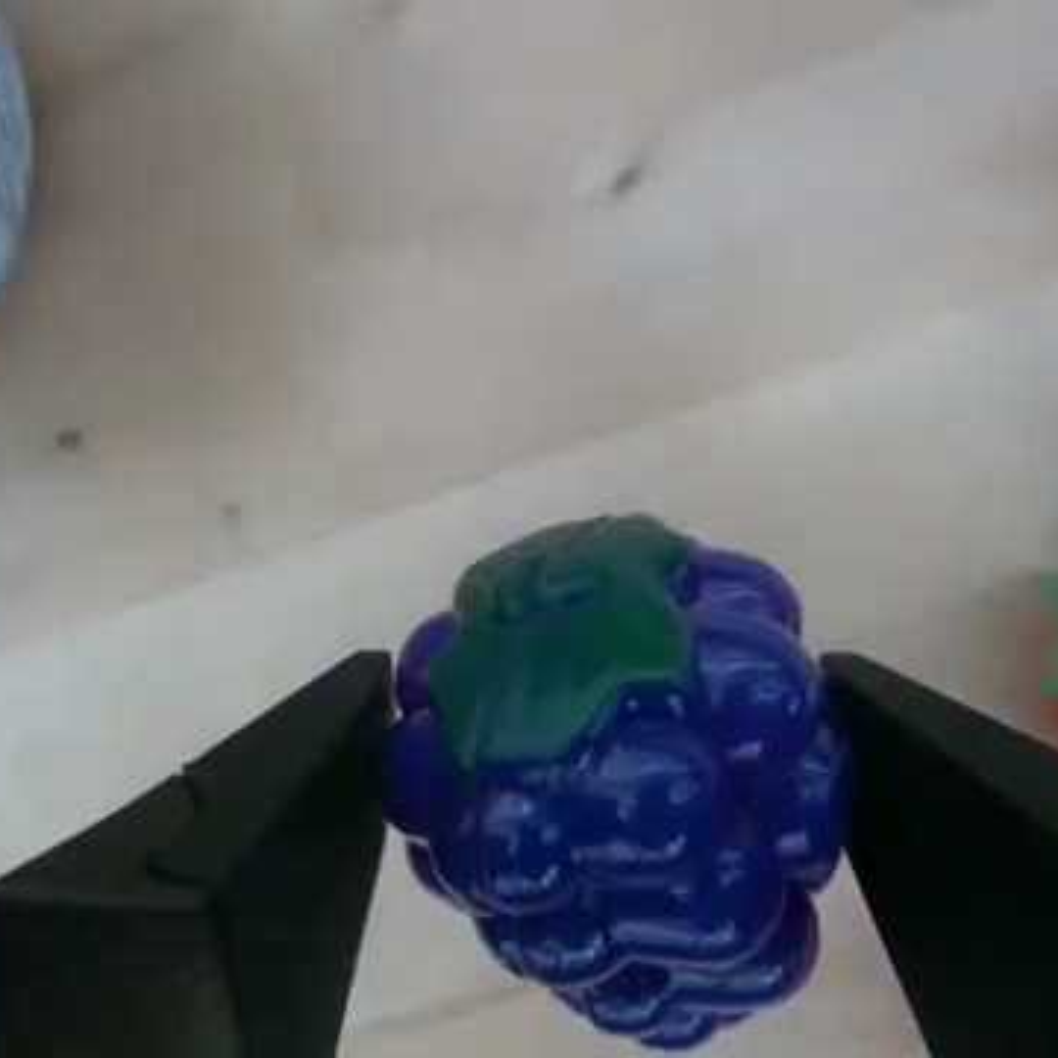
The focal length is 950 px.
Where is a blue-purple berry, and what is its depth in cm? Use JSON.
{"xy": [609, 780], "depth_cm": 8.0}
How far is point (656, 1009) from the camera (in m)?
0.091
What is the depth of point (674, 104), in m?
0.159
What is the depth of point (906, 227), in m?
0.156
